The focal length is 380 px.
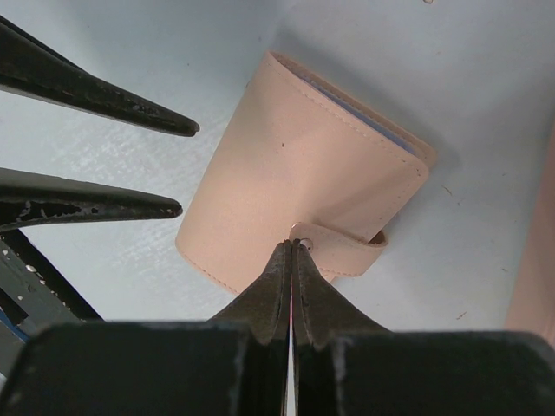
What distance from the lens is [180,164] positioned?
181mm

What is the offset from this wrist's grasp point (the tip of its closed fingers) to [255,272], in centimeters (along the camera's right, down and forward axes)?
(-1.6, 1.3, 2.5)

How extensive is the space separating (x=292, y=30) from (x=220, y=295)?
14.4 cm

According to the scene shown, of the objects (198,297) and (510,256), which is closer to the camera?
(510,256)

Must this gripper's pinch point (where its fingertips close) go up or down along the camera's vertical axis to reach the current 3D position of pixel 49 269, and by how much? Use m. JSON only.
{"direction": "down", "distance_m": 0.022}

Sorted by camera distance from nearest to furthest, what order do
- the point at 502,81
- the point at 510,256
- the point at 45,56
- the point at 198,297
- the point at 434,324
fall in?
the point at 45,56 < the point at 502,81 < the point at 510,256 < the point at 434,324 < the point at 198,297

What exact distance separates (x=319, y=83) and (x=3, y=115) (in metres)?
0.162

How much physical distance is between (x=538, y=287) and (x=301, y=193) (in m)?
0.095

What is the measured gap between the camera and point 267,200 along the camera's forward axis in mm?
156

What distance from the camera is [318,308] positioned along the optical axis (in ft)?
0.276

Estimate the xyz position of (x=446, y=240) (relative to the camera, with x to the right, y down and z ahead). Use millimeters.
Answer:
(76, 15, 165)

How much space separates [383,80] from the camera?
0.459 feet

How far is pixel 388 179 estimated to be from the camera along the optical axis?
0.138m

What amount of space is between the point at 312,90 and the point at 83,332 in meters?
0.117

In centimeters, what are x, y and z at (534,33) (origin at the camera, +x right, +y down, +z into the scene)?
(8.7, -5.9, 12.1)

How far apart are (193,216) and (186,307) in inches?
3.09

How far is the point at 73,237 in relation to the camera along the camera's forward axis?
22.2cm

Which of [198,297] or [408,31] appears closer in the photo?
[408,31]

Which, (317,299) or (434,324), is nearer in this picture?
(317,299)

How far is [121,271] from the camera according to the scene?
0.226 metres

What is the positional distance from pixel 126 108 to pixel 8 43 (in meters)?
0.027

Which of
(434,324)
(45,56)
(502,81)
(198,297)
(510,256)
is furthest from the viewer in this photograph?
(198,297)

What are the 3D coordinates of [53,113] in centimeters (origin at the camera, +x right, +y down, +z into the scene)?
(-10.8, -4.6, 18.5)

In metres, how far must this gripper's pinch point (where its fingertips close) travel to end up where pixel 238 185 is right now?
0.036

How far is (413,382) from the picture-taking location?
0.030 metres

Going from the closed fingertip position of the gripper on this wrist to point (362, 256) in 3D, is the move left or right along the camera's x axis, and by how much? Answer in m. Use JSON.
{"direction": "right", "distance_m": 0.030}

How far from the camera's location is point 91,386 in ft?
0.100
